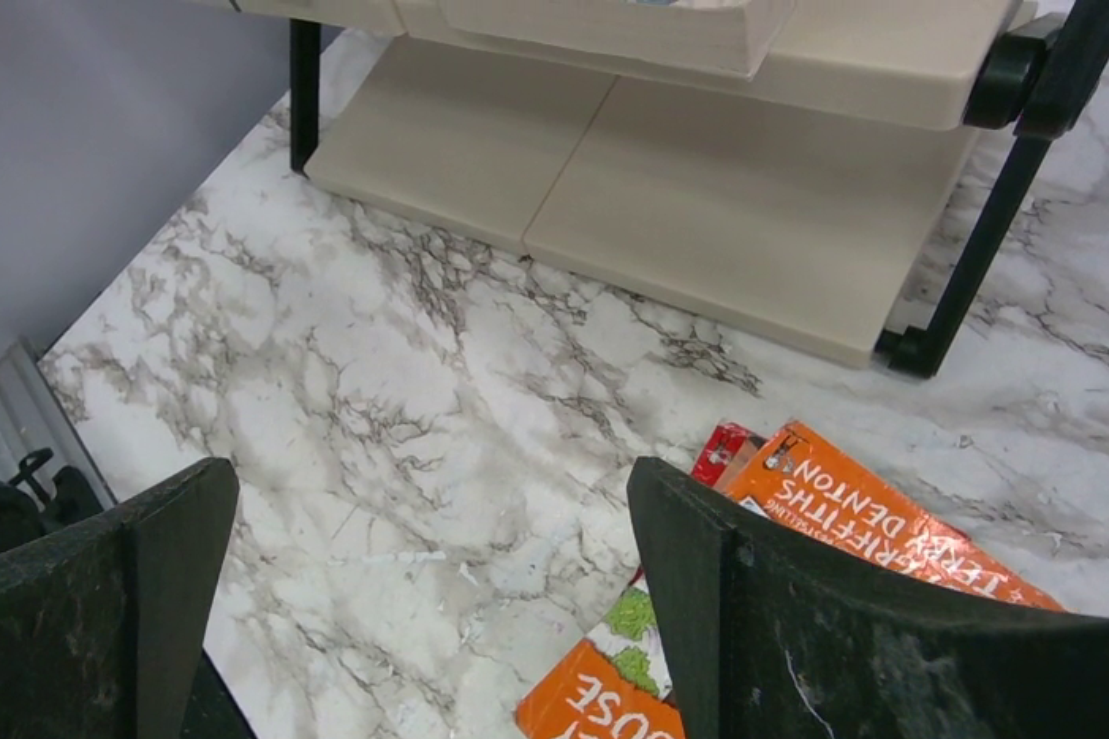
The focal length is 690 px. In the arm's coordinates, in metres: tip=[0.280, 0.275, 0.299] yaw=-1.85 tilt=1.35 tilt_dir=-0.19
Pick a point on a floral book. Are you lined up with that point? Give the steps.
Floral book: pixel (600, 711)
Spot straight below the gripper: (608, 602)
Gap right in the image ~ -0.009 m
Gap up in the image ~ -0.047 m
Image right, in the arm's axes = (cos(yaw), sin(yaw)) = (cos(-1.85), sin(-1.85)) = (-0.276, -0.961)
Image up, in the arm's axes = (-sin(yaw), cos(yaw)) = (0.961, -0.276)
Move = gap right * image right + gap up * image up = -0.009 * (-0.276, -0.961) + (-0.047) * (0.961, -0.276) = (-0.043, 0.022) m
New position = tip + move = (0.280, 0.275) + (-0.043, 0.022) = (0.237, 0.297) m
Distance to move = sqrt((-0.043)**2 + 0.022**2) = 0.048 m
Lined up (within 0.02 m)? 0.048 >= 0.02, so no
